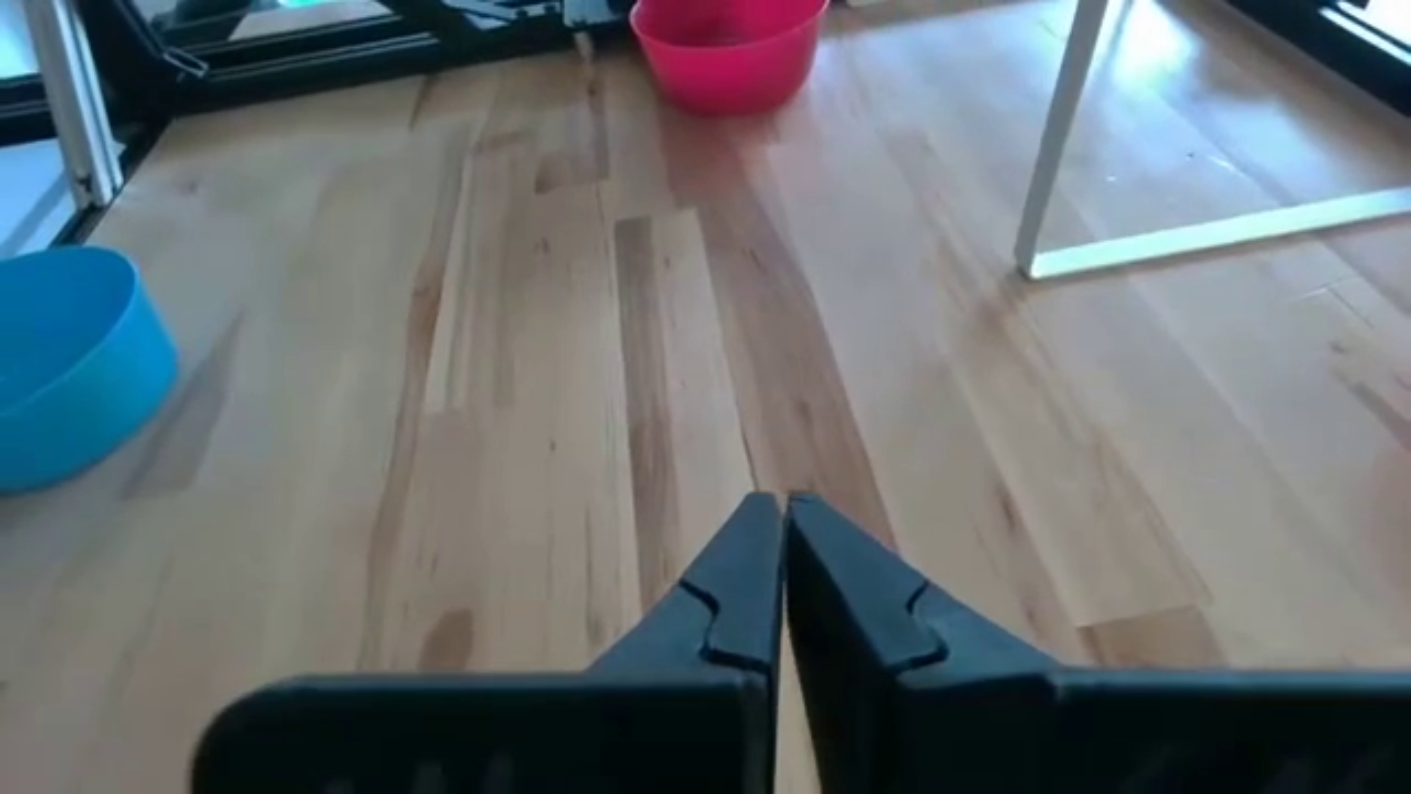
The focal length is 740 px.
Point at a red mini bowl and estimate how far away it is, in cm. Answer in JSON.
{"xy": [737, 84], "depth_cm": 41.7}
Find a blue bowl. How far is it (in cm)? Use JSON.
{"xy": [91, 285], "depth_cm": 34.3}
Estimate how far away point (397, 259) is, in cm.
38.3
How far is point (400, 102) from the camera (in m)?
0.502
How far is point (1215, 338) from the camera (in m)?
0.288
